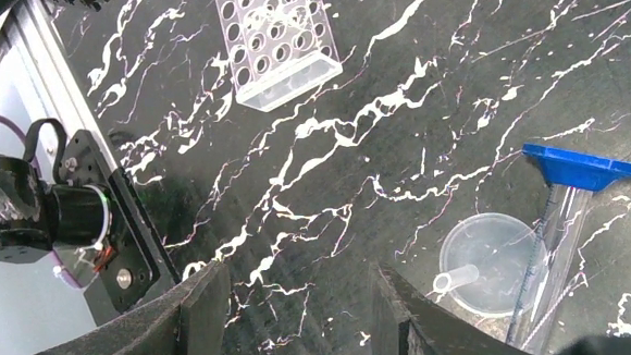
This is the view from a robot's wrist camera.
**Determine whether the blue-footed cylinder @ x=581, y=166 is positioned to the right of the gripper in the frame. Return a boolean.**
true

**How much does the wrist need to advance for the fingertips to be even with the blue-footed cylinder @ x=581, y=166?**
7.5 centimetres.

